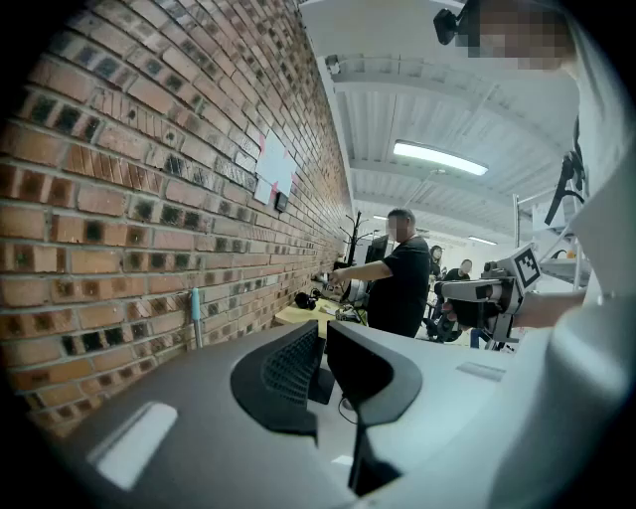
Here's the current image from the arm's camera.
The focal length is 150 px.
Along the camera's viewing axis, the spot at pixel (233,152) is 40.7 cm out.
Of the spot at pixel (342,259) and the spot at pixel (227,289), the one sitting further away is the spot at pixel (342,259).
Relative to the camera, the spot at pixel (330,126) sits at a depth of 116.8 cm.
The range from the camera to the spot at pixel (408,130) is 144.8 cm.
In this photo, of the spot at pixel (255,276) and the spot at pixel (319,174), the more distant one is the spot at pixel (319,174).
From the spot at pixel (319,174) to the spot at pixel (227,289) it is 110.6 cm.
